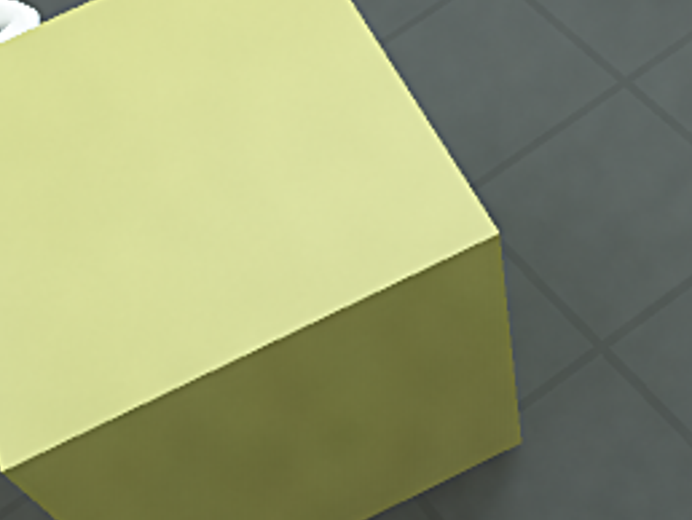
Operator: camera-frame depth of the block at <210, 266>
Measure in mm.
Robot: I'd say 136mm.
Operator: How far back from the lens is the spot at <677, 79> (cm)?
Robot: Approximately 21.2cm.
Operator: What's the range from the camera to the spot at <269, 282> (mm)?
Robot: It's 133mm away.
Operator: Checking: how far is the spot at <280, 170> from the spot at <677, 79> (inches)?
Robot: I'd say 3.9in.
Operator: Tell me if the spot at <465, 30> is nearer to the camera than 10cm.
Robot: No.
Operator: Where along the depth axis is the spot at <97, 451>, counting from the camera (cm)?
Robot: Depth: 13.1cm.
